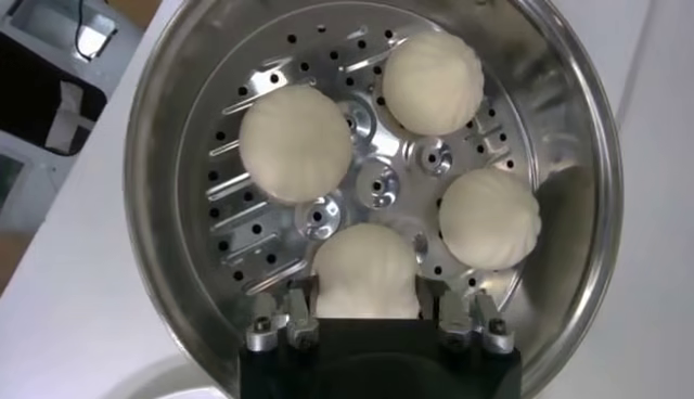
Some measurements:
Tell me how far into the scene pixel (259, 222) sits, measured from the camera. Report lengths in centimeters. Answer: 24.8
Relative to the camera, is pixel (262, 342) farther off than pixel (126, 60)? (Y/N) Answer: N
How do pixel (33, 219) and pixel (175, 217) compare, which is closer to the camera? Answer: pixel (175, 217)
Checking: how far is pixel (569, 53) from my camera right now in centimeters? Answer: 23.9
